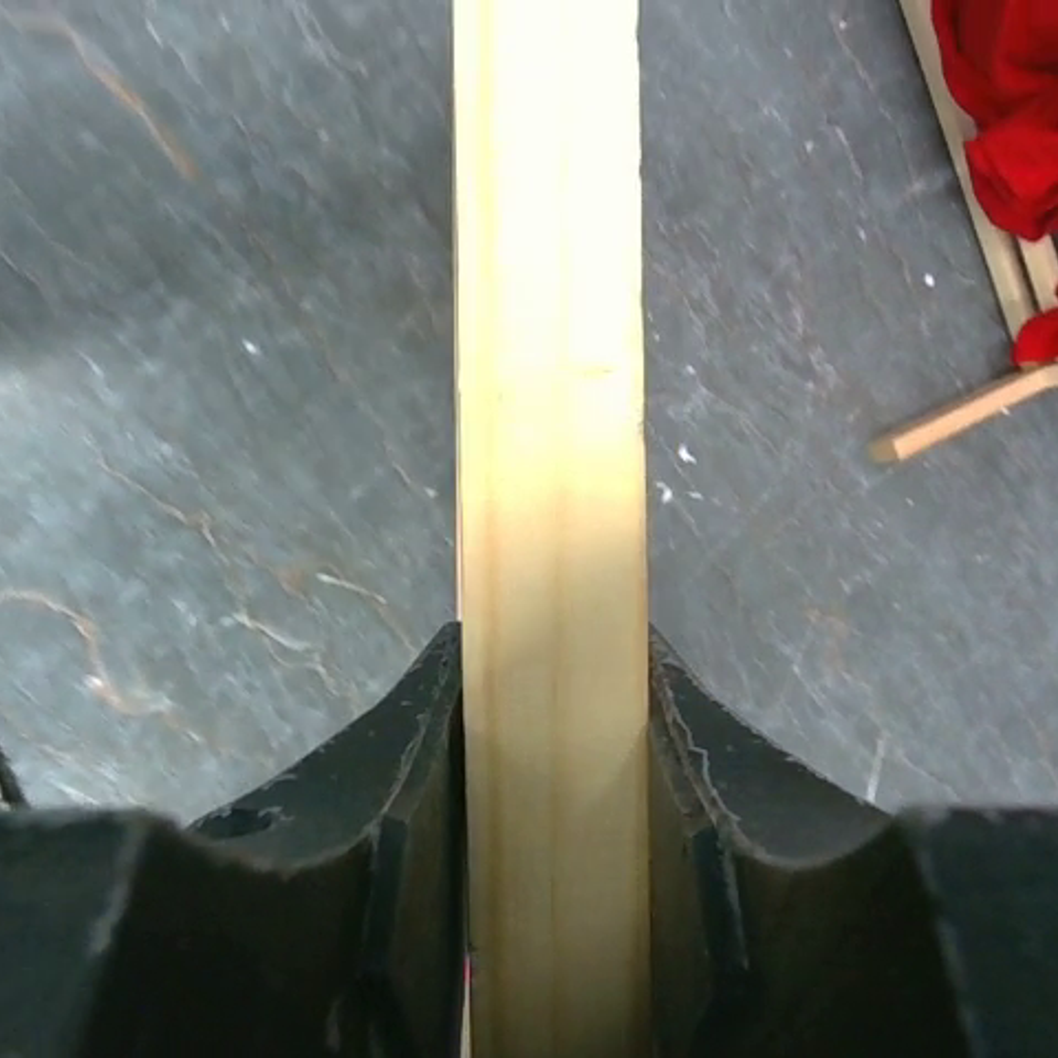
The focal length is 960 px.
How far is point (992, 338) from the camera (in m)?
0.60
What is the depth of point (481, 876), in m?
0.11
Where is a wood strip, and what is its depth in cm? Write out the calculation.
Position in the image: (545, 54)
Opposite edges: (460, 530), (645, 527)
Span in pixels = √((645 − 460)² + (530 − 527)²) = 185 px
Actual span ≈ 2.2 cm
Depth = focal length × actual span ÷ span in pixels = 960 × 2.2 ÷ 185 = 11.4 cm
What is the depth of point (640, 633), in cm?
11.3
